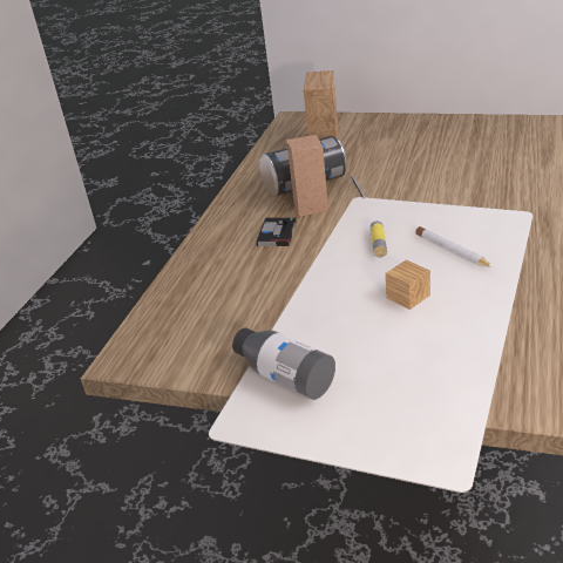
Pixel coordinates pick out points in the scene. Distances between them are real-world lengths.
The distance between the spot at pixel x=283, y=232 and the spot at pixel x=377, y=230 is 137 millimeters.
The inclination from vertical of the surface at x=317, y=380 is 0 deg.
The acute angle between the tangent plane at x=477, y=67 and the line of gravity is 0 deg.
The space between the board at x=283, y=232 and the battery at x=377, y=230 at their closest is 109 millimeters.
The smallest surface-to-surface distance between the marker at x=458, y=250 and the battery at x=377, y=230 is 42 millimeters.
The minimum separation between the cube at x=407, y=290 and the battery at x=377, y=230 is 68 millimeters.
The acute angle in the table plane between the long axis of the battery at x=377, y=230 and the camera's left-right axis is 88 deg.
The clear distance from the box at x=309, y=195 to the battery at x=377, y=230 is 91 millimeters.
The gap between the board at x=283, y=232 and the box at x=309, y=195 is 15 millimeters.
